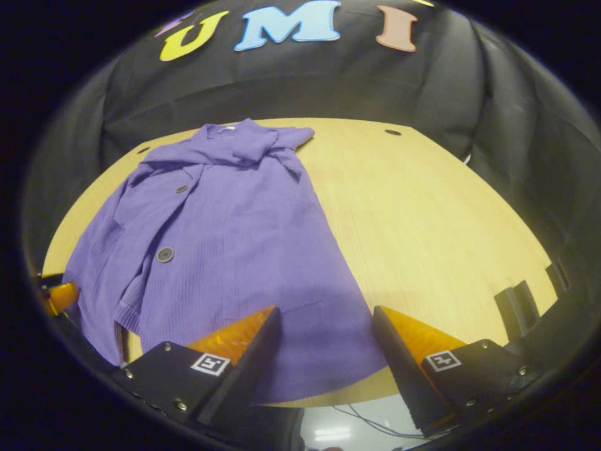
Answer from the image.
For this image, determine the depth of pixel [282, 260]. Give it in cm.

Around 16 cm.

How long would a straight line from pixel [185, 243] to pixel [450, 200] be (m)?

roughly 0.36 m

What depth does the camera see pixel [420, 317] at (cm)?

13 cm or so.

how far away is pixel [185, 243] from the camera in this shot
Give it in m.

The depth is 0.18 m.

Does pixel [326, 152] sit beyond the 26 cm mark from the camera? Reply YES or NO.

YES.

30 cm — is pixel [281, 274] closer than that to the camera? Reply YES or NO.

YES.

